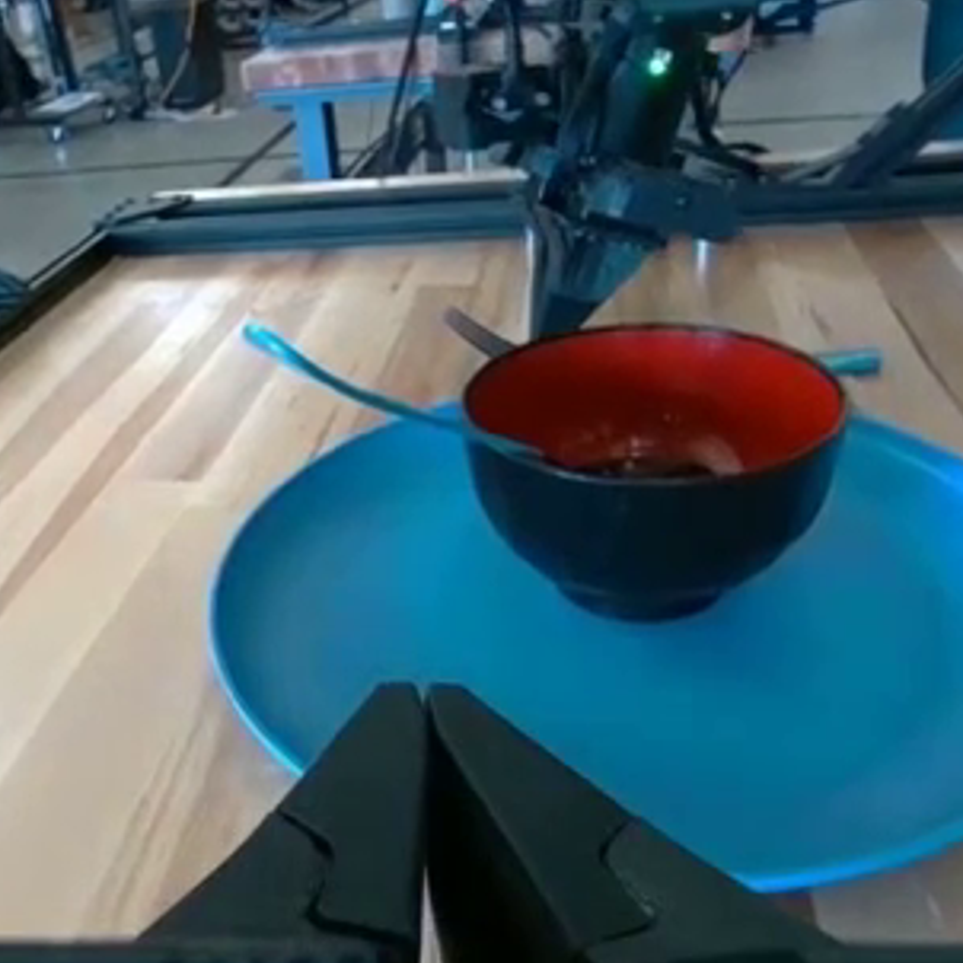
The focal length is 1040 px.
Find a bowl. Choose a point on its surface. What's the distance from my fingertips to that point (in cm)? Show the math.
Where the fingertips would meet: pixel (438, 738), depth ≈ 11.0 cm
Bowl: pixel (687, 419), depth ≈ 34.0 cm
Ahead = object depth − fingertip depth = 34.0 − 11.0 = 23.0 cm
Right of the fingertips ≈ 10.3 cm
Down from the fingertips ≈ -6.5 cm
Distance = √(ahead² + right² + down²) = √(23.0² + 10.3² + (-6.5)²) = 26.0 cm
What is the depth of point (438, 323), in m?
0.557
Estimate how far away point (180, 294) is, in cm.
66.0
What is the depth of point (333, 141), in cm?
166.3
